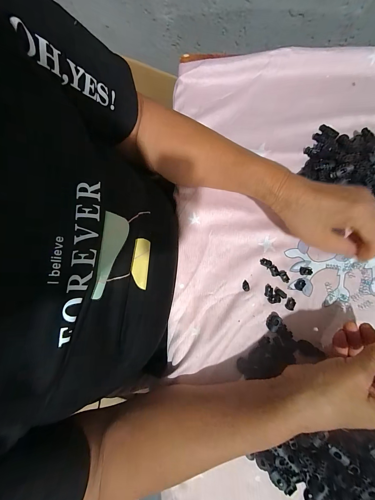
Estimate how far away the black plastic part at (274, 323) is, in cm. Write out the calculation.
Edges: (274, 313), (274, 332)
Actual span ≈ 2.7 cm
Apparent span = 332 - 313 = 19 px
Focal length ≈ 220 px
Distance = focal length * actual span / apparent span = 220 * 2.7 / 19 = 31.3 cm
